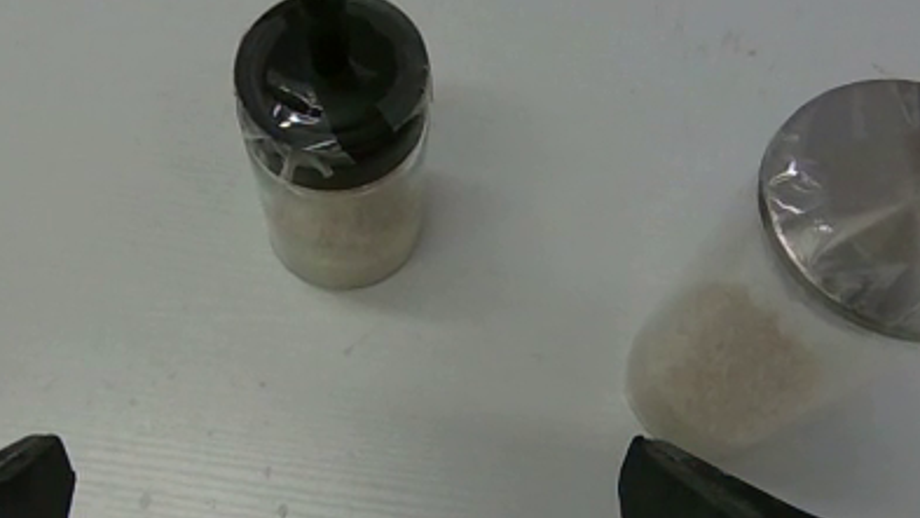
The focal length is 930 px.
> Before grasping the flat-lidded jar @ x=909, y=214, does the gripper need to go left?
No
> Is the black-lidded jar @ x=331, y=120 left or right of the gripper, and by how much in meters?
left by 0.003
> Compute the depth of the flat-lidded jar @ x=909, y=214 in camera coordinates. Measure in meters.
0.210
> Estimate how much forward motion is left before the fingertips draw even with the black-lidded jar @ x=331, y=120. Measure in meters.
0.147
